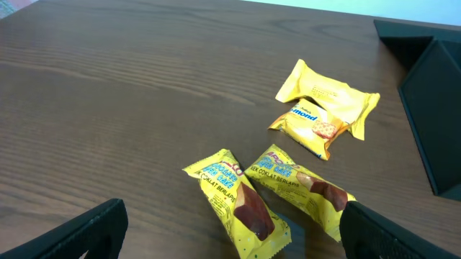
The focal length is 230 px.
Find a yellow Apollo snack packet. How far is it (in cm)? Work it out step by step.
Pixel: (349, 103)
Edges: (288, 77), (366, 115)
Span in the image = √((366 - 288)² + (115 - 77)²) = 87 px
Real span ≈ 10.8 cm
Depth = focal length · real span / span in the image = 230 · 10.8 / 87 = 28.6 cm
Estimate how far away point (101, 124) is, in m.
0.284
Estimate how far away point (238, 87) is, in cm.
33.8
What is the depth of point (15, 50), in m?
0.384
